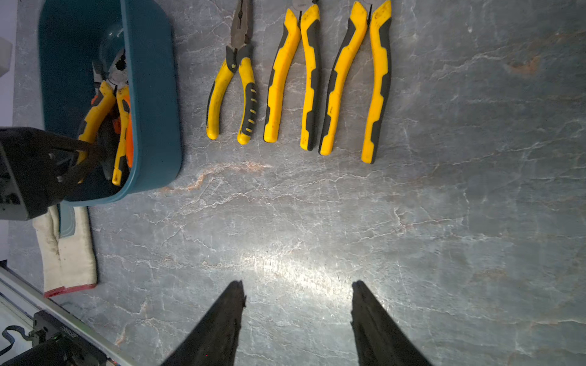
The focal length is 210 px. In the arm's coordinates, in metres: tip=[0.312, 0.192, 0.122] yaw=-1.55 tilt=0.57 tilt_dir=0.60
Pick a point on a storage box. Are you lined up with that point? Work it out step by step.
Storage box: pixel (154, 95)
Going straight down, the gripper lands at: (333, 234)
Gap right in the picture: about -0.190 m
Gap up in the picture: about 0.134 m
Picture right, in the arm's axes = (cos(yaw), sin(yaw)) = (cos(-1.55), sin(-1.55)) = (0.021, -1.000)
Picture up, in the arm's axes = (-sin(yaw), cos(yaw)) = (1.000, 0.021)
Move = gap right * picture right + gap up * picture up = -0.190 * (0.021, -1.000) + 0.134 * (1.000, 0.021) = (0.130, 0.193) m
Target = tip + move = (0.312, 0.192) + (0.130, 0.193) = (0.442, 0.385) m
Length of the move = sqrt(0.130^2 + 0.193^2) = 0.233 m
Lined up (within 0.02 m)? 0.233 >= 0.02, so no
